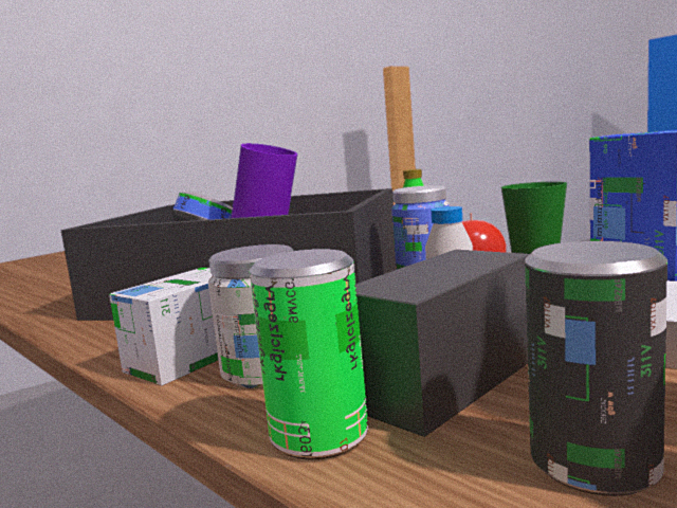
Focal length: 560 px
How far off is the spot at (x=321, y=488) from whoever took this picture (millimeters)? 318 mm
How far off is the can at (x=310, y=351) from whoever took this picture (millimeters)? 330 mm
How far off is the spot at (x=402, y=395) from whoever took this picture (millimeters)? 370 mm
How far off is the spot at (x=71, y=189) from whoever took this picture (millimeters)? 2313 mm
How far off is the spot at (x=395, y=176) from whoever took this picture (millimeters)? 2552 mm
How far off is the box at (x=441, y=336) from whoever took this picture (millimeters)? 370 mm
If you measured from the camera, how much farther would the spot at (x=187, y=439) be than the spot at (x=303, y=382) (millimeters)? 52 mm
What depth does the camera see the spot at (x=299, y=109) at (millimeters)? 2867 mm
